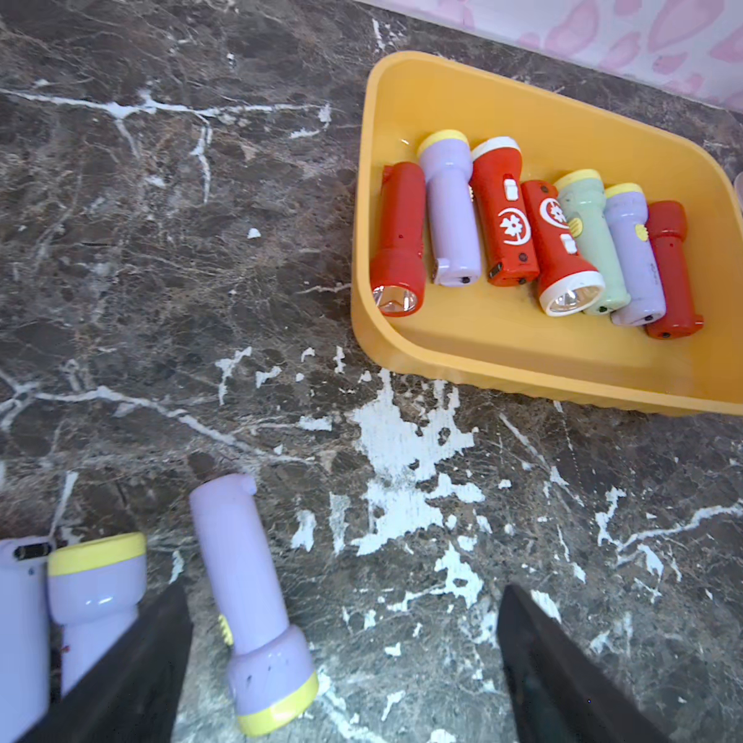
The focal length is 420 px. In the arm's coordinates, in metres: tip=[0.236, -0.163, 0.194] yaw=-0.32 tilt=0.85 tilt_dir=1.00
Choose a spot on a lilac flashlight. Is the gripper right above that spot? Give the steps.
Lilac flashlight: at (249, 599)
Where the gripper would land: (271, 559)
Error right in the picture ≈ -0.011 m
Error up in the picture ≈ -0.017 m
Picture right, in the arm's axes = (cos(yaw), sin(yaw)) = (cos(-0.32), sin(-0.32)) = (0.949, -0.315)
Picture up, in the arm's axes = (-sin(yaw), cos(yaw)) = (0.315, 0.949)
Move = error right × picture right + error up × picture up = -0.011 × (0.949, -0.315) + (-0.017) × (0.315, 0.949) = (-0.016, -0.013) m
New position = tip + move = (0.236, -0.163) + (-0.016, -0.013) = (0.220, -0.176) m
Length of the move = √((-0.016)² + (-0.013)²) = 0.021 m
Lined up (within 0.02 m)? 0.021 ≥ 0.02, so no
